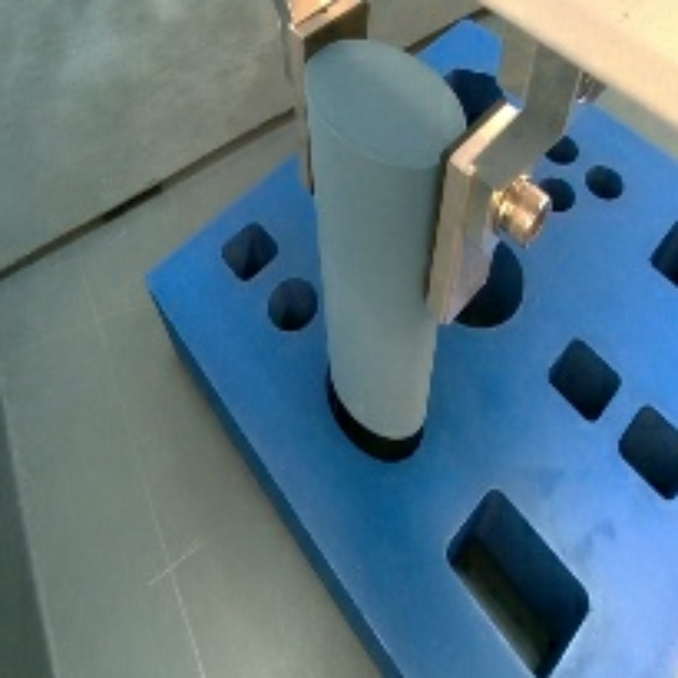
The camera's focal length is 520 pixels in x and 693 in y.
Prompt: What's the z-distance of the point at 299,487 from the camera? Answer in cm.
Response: The depth is 19.5 centimeters.

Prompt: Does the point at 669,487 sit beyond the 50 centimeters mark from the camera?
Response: nope

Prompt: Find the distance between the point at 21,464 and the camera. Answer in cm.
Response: 26.2 centimeters, roughly.

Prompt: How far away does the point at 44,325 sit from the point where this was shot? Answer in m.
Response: Looks like 0.298 meters.

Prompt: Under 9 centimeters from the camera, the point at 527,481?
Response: nope

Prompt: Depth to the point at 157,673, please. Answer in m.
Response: Looks like 0.217 meters.

